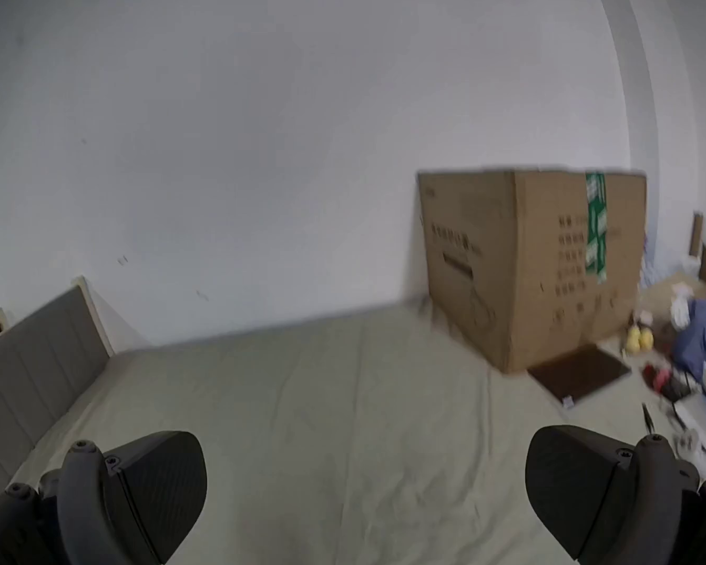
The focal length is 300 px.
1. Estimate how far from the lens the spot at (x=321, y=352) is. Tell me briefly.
Looks like 94.6 centimetres.
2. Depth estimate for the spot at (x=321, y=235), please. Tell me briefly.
Depth: 105.2 centimetres.
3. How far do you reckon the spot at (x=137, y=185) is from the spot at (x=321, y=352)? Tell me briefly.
It's about 96.7 centimetres.
